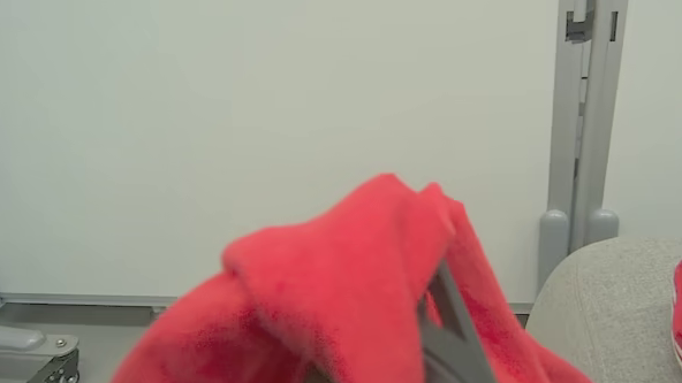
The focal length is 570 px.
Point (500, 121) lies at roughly 737 mm from the camera.
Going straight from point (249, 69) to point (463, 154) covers 313 mm.
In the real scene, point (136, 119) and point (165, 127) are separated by 44 mm, point to point.
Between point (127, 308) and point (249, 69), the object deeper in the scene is point (127, 308).
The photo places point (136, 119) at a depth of 839 mm.
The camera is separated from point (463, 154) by 765 mm.
